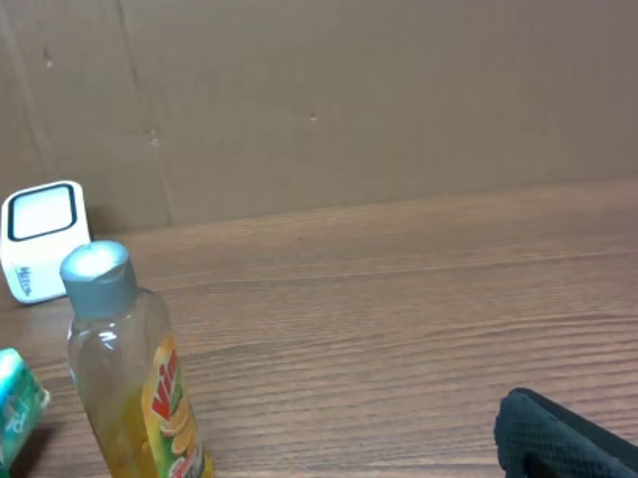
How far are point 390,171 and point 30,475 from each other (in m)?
0.480

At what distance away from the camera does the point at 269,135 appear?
23.61 inches

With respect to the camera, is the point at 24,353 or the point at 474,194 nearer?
the point at 24,353

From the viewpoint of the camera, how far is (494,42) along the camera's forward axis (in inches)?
22.27

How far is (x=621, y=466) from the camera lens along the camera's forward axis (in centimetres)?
7.1

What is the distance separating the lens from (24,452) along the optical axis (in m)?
0.326

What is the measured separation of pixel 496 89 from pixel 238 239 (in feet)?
1.102

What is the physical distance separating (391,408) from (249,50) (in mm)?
404

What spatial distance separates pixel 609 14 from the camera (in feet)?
1.835

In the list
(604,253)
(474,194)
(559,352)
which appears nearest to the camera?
(559,352)

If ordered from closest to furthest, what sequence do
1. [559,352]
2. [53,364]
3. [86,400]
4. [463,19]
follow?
[86,400] < [559,352] < [53,364] < [463,19]

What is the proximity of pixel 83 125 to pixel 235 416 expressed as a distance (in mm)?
420

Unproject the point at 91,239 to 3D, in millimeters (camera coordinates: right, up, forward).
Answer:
(-237, -1, 503)

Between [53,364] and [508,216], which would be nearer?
[53,364]

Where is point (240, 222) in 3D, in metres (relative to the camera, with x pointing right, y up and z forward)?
(-0.100, 0.021, 0.628)

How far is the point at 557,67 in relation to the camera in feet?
1.910

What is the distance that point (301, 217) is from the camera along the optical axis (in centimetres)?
62.4

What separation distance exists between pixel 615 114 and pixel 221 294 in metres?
0.485

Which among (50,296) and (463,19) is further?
(463,19)

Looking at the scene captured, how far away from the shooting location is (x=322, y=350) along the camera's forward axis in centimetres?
39.9

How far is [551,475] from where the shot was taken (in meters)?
0.085

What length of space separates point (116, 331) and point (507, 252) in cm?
39.4

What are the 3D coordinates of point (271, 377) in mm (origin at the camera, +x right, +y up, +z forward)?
(-36, -102, 376)
